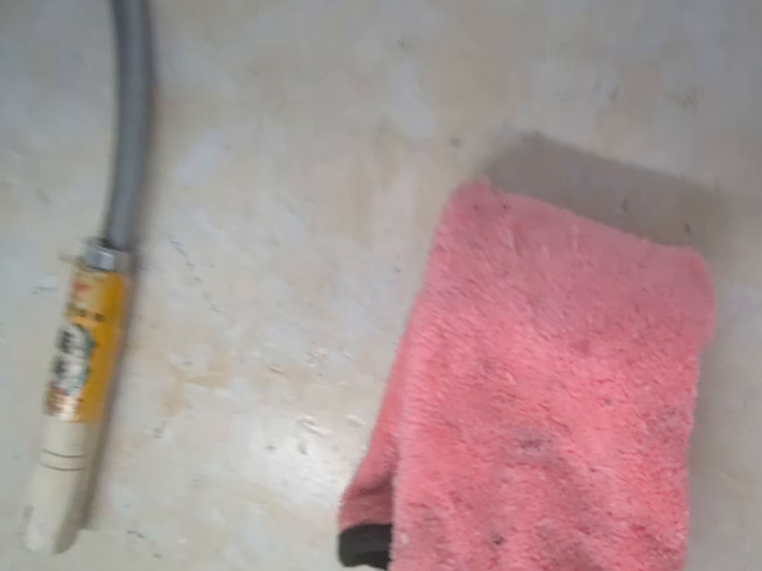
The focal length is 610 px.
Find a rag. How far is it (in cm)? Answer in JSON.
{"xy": [550, 439], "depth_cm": 16.3}
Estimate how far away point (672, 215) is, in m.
0.19
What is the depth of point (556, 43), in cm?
18.6
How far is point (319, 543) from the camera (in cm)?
25.2
